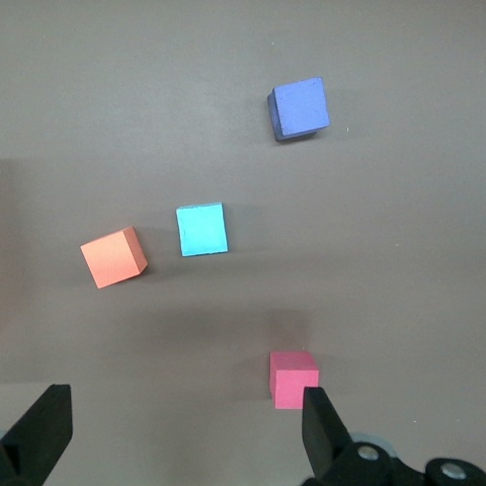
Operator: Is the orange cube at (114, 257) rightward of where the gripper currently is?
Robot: no
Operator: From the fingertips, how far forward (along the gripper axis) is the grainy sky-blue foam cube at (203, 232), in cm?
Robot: The grainy sky-blue foam cube at (203, 232): 34 cm.
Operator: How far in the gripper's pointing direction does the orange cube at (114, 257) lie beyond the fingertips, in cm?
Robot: Approximately 34 cm.
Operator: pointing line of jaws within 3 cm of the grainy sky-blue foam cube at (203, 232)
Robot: no
